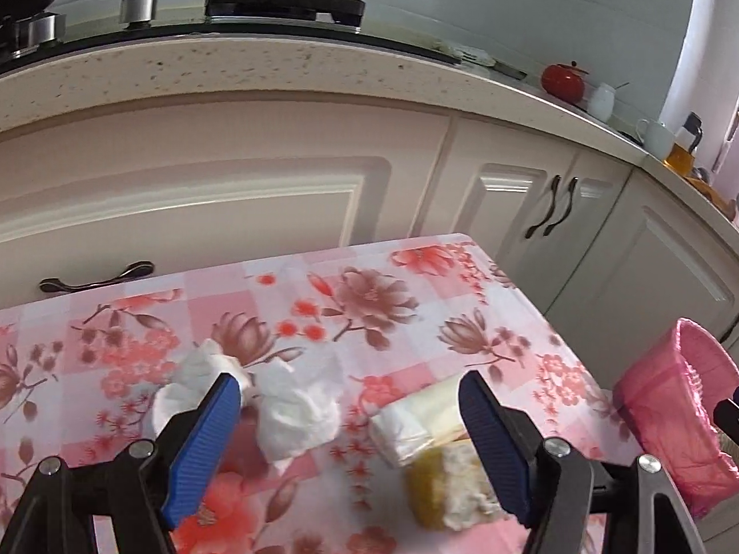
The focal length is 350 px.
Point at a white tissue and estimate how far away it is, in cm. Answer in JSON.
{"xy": [300, 408], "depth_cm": 19.1}
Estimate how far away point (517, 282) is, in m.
0.682
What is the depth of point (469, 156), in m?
0.382
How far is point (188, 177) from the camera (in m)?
0.267
